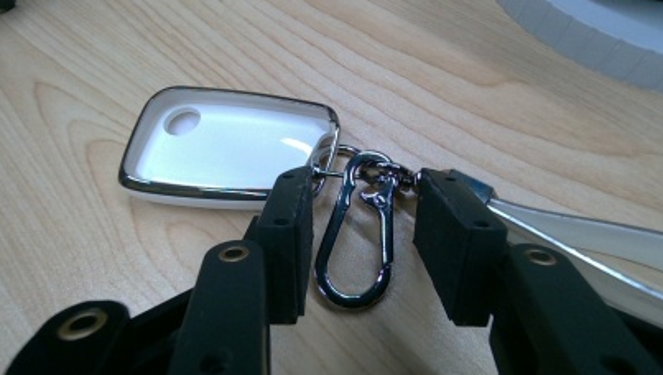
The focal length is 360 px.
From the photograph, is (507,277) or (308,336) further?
(308,336)

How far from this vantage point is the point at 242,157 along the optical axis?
117 millimetres

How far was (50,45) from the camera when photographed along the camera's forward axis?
16.2cm

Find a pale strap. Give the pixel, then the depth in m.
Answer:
[581, 236], 0.104 m

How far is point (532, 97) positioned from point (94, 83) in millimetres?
176

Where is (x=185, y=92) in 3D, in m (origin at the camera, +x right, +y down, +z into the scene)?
(-0.052, -0.034, 0.127)

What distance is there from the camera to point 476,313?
0.242ft

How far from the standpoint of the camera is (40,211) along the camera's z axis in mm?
122

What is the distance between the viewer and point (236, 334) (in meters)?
0.050

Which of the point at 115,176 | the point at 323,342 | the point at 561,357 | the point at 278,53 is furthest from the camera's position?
the point at 278,53

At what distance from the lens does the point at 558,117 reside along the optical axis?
13.0 centimetres

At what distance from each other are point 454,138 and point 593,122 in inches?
2.03

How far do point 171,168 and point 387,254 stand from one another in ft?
0.238

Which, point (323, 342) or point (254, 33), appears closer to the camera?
point (323, 342)

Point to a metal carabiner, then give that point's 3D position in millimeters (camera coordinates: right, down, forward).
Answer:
(359, 236), at (9, 15, 109)

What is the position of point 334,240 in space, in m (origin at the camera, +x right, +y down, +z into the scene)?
(0.001, 0.016, 0.108)

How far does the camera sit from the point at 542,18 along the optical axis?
0.144 m

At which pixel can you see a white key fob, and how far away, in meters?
(227, 150), 0.119 meters

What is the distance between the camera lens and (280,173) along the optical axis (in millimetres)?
100

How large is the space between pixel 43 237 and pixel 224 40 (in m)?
0.102
